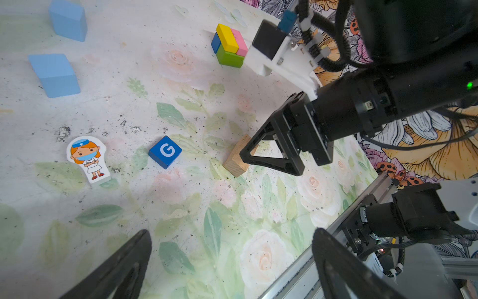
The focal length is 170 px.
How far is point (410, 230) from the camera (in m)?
0.31
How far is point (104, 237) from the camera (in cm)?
16.5
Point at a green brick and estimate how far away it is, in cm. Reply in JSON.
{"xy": [228, 58], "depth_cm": 37.6}
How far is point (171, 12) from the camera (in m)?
0.37
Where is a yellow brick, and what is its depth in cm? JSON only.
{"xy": [224, 33], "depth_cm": 36.0}
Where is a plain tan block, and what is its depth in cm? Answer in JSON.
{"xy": [234, 165], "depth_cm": 25.5}
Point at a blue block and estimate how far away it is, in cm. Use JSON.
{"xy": [52, 66], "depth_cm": 18.0}
